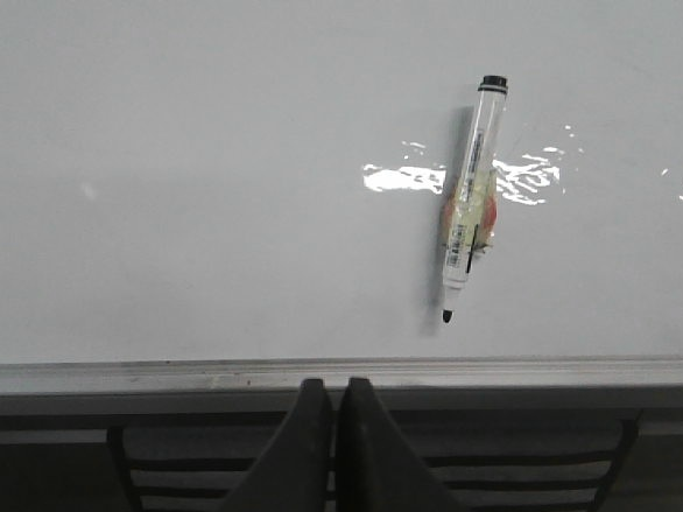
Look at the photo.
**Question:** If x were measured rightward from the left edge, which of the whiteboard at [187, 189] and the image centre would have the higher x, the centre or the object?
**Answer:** the centre

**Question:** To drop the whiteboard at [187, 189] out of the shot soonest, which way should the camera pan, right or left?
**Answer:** right

